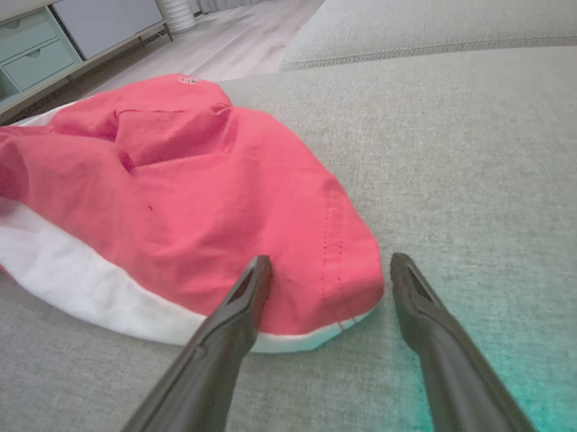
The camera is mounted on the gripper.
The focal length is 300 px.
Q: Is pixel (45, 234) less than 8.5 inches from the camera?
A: yes
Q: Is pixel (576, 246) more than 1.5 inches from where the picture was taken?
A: yes
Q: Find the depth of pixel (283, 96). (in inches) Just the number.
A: 9.7
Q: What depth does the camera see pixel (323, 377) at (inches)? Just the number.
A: 3.5
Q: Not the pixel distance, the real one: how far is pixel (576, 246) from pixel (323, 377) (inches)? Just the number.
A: 4.0
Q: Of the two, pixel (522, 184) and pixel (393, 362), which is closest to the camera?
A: pixel (393, 362)
